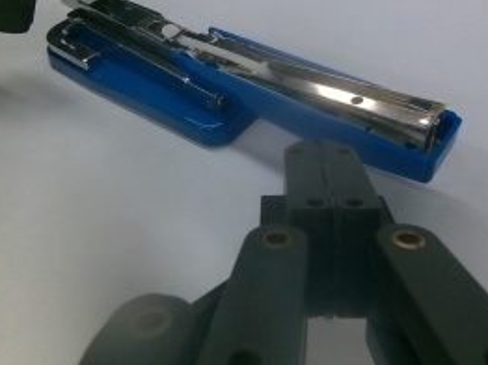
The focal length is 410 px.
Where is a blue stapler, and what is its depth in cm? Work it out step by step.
Pixel: (205, 81)
Edge pixels: (223, 144), (259, 43)
Size in pixels = sqrt((259 - 223)^2 + (144 - 43)^2) = 107 px
Physical size: about 4.5 cm
Depth = focal length * physical size / size in pixels = 410 * 4.5 / 107 = 17.2 cm
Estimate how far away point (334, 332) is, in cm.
12.0
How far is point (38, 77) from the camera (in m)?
0.219
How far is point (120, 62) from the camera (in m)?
0.199
